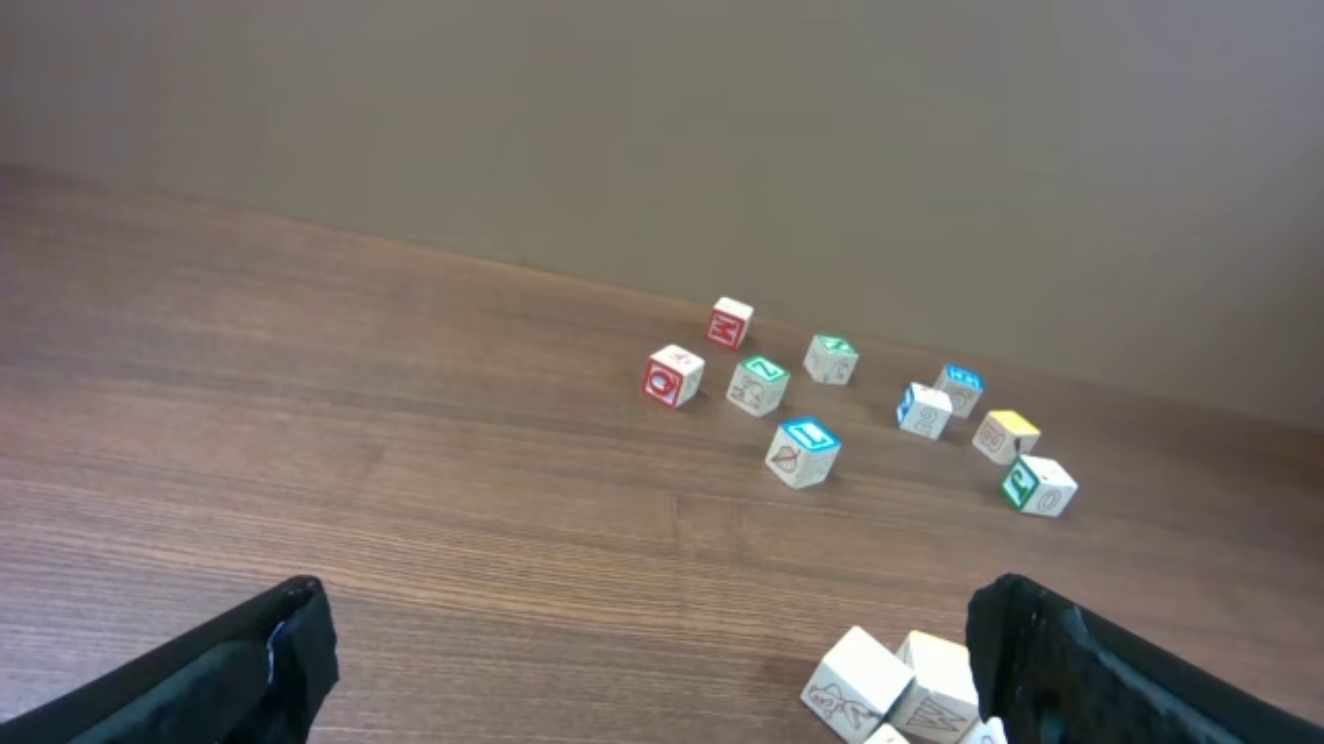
The vertical direction in the picture that takes the white cube located at x=861, y=678 to the cream cube located at x=1008, y=435 is up.
In image terms, the vertical direction the numeral cube located at x=673, y=373 must move to reach the white cube located at x=861, y=678 is down.
The horizontal direction the cream cube located at x=1008, y=435 must move in the image to reach the numeral cube located at x=673, y=373 is left.
